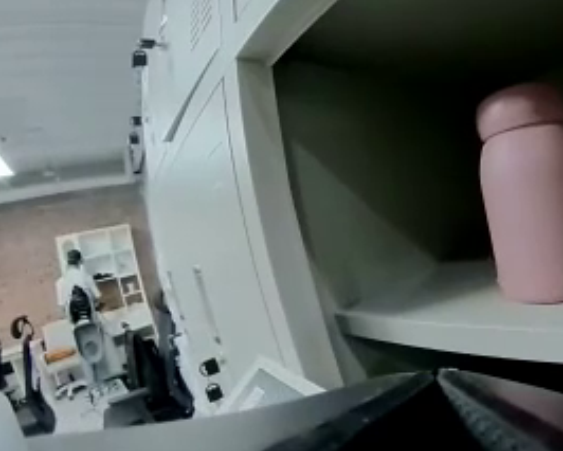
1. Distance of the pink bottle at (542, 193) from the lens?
Around 130 mm
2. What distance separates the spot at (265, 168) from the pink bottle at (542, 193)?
Around 184 mm
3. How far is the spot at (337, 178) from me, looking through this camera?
Around 303 mm
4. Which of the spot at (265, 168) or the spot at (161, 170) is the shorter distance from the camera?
The spot at (265, 168)
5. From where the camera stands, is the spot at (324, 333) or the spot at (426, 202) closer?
The spot at (324, 333)
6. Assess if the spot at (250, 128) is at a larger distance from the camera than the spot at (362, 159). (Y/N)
N
